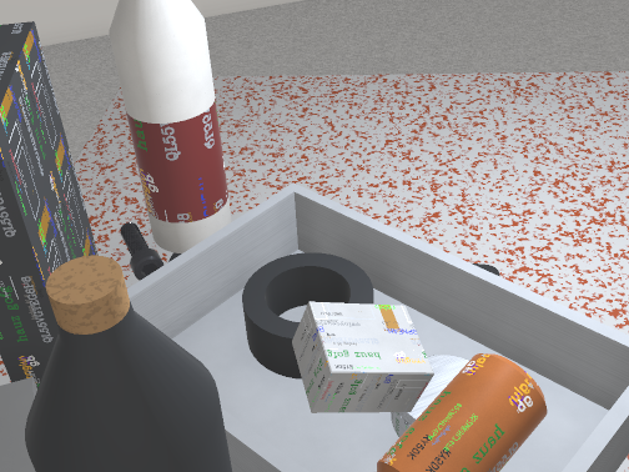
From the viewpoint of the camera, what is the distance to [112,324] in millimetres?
308

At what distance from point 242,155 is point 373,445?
0.476 m

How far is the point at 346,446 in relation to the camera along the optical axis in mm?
616

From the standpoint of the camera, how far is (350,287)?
2.285 feet

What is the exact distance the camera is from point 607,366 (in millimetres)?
613

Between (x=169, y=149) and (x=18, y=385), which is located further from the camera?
(x=169, y=149)

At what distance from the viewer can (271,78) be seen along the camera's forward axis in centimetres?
116.0

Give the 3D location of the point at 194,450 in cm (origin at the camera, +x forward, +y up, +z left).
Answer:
(33.4, -9.2, 5.2)

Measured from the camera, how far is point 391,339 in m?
0.581

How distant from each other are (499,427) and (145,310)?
31.9cm

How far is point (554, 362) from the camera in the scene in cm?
64.9

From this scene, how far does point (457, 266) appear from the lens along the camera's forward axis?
0.674 metres

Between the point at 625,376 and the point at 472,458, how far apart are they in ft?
0.554

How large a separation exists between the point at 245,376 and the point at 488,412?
23.6 centimetres

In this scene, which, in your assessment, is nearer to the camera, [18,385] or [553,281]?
[18,385]

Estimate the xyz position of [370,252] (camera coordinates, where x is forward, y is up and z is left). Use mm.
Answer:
(744, -16, -52)

